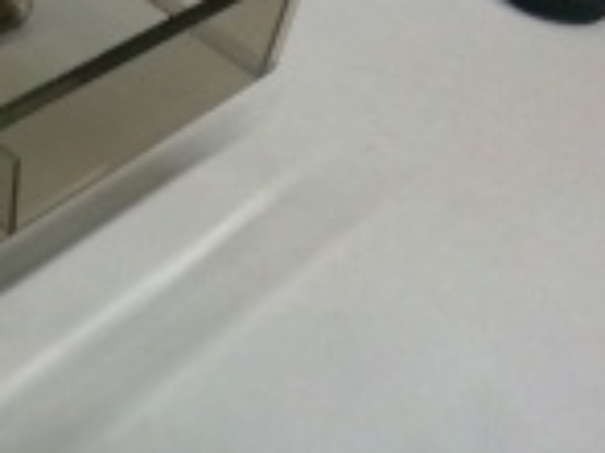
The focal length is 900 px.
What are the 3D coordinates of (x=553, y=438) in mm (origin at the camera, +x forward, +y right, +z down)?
(186, 49, 43)

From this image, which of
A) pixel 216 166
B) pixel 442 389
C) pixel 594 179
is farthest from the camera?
pixel 594 179

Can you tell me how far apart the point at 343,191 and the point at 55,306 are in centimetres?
8.1

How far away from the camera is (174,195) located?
0.696ft

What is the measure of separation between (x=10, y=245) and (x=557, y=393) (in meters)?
0.120

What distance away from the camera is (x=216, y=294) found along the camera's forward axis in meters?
0.192

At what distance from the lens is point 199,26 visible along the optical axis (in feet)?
0.536

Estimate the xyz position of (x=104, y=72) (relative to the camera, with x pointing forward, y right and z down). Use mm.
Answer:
(146, -33, -25)

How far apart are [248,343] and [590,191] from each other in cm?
11.1

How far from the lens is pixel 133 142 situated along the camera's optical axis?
17.1cm

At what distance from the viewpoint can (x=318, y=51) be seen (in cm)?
27.1

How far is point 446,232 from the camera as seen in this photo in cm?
22.4

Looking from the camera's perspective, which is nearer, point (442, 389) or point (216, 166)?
point (442, 389)

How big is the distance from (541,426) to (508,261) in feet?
0.153

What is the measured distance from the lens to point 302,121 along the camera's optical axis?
0.244 m

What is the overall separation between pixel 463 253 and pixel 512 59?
3.63 inches

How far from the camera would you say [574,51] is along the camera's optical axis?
30.0 cm

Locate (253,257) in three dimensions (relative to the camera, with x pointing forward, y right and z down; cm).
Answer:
(20.3, -1.2, 0.7)

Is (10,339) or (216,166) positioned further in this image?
(216,166)

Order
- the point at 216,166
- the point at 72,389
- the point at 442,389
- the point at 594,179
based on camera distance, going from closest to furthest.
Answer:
the point at 72,389, the point at 442,389, the point at 216,166, the point at 594,179

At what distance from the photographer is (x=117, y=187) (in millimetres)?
209
